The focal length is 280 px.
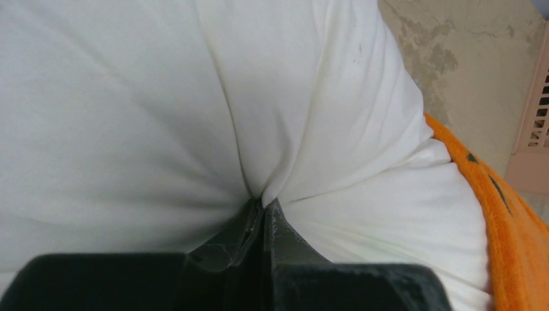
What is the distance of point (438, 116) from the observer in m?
0.415

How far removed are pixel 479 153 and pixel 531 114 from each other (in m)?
0.141

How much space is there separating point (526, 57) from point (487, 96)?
0.130m

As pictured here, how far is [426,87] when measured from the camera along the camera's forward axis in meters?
0.398

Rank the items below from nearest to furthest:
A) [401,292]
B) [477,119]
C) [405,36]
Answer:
[401,292]
[405,36]
[477,119]

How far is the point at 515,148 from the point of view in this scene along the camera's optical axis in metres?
0.505

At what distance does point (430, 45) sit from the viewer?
39.3cm

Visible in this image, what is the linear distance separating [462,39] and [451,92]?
0.083 m

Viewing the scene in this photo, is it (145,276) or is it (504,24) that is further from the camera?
(504,24)

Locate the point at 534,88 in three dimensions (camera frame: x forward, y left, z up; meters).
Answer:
(0.505, -0.470, 0.128)

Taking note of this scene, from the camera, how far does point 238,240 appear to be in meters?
0.088

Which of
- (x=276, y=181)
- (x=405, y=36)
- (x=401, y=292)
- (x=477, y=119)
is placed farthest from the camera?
(x=477, y=119)

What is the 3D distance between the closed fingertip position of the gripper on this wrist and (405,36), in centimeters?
34.4

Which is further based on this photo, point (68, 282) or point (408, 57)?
point (408, 57)

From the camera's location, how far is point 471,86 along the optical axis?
44.1cm

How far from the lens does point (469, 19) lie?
1.385ft

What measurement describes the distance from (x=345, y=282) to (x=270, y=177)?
0.128 meters

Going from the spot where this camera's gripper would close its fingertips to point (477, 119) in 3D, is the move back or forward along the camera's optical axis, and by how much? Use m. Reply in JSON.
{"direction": "forward", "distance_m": 0.308}

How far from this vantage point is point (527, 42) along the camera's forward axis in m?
0.492

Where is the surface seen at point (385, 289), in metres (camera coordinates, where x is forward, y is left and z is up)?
(0.031, -0.012, -0.015)

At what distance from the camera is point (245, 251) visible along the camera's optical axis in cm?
7.9

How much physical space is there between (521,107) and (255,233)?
623 millimetres

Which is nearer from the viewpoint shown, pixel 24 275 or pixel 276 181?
pixel 24 275

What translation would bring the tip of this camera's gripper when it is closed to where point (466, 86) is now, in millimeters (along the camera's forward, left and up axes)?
(288, -305, 139)

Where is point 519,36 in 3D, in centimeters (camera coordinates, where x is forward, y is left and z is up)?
(48.0, -42.0, 21.2)

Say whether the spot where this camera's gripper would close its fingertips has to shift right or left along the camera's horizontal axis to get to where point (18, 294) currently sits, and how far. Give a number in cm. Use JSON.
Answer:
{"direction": "left", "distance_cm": 2.1}

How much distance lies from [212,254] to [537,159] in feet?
2.001
